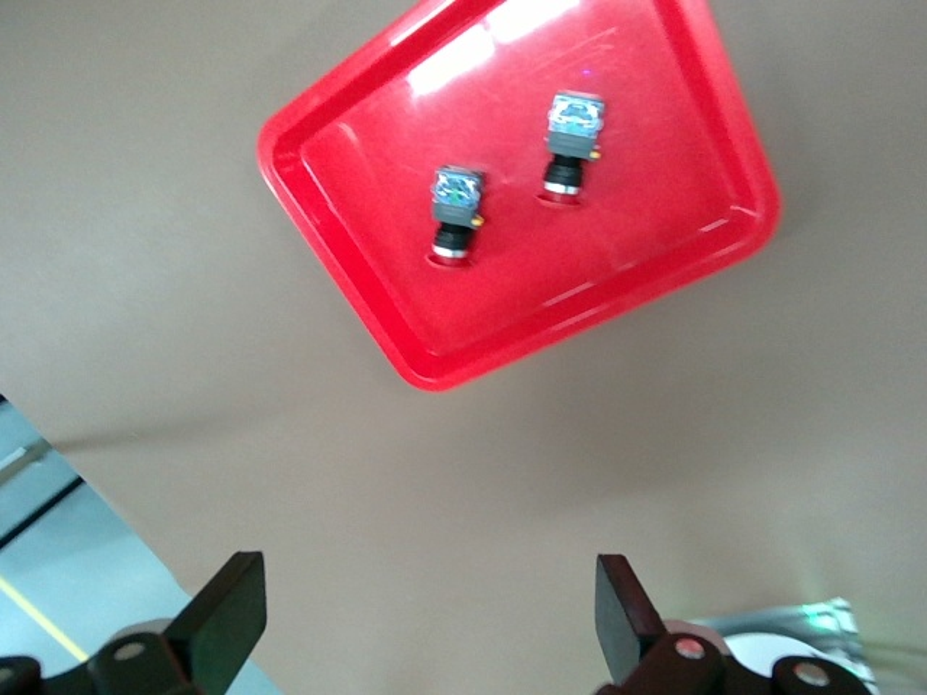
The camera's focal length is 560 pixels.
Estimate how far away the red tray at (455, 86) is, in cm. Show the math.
Physical span ≈ 32.8 cm
Opposite edges: (315, 248), (730, 66)
Apparent span = sqrt((730 - 315)^2 + (248 - 66)^2) = 453 px
Distance = focal length * physical span / apparent span = 560 * 32.8 / 453 = 40.5 cm
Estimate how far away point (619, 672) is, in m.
0.124
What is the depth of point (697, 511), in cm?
55.4
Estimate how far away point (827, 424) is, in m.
0.486
